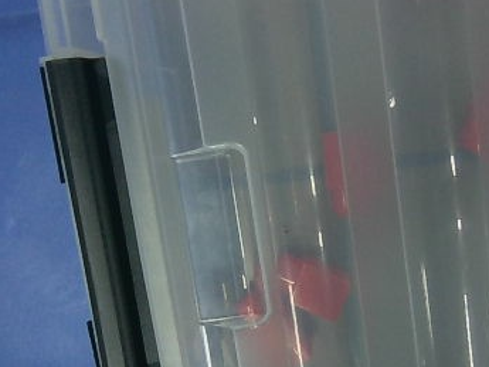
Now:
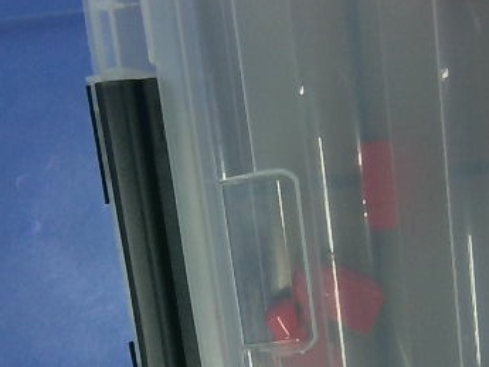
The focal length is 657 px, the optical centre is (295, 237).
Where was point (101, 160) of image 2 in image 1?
[55, 140]
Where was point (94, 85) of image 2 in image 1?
[46, 65]
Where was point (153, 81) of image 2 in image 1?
[102, 60]
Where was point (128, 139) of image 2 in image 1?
[79, 117]
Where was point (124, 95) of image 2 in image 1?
[74, 73]
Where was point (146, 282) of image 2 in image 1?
[100, 258]
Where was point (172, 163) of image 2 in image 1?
[122, 140]
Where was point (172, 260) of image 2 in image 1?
[125, 236]
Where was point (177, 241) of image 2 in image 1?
[130, 217]
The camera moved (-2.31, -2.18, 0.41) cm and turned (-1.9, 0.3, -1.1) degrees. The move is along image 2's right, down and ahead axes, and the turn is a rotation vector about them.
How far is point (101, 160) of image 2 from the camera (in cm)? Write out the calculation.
In image 1: (55, 140)
Lens distortion: small
With the camera's turn undone = (55, 140) rotated by (1.9, -0.3, 1.1) degrees = (52, 113)
Disparity in x = 52 - 101 = -49 px
Pixels from centre = 52 - 295 = -243 px
Depth = (focal length × move right - pixels from centre × move ahead) / disparity = (657 × (-2.31) - (-243) × 0.41) / (-49) = (-1517.67 - (-99.63)) / (-49) = -1418.04 / (-49) = 28.9 cm
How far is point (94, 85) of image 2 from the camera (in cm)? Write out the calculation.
In image 1: (46, 65)
Lens distortion: small
With the camera's turn undone = (46, 65) rotated by (1.9, -0.3, 1.1) degrees = (43, 36)
Disparity in x = 43 - 94 = -51 px
Pixels from centre = 43 - 295 = -252 px
Depth = (focal length × move right - pixels from centre × move ahead) / disparity = (657 × (-2.31) - (-252) × 0.41) / (-51) = (-1517.67 - (-103.32)) / (-51) = -1414.35 / (-51) = 27.7 cm
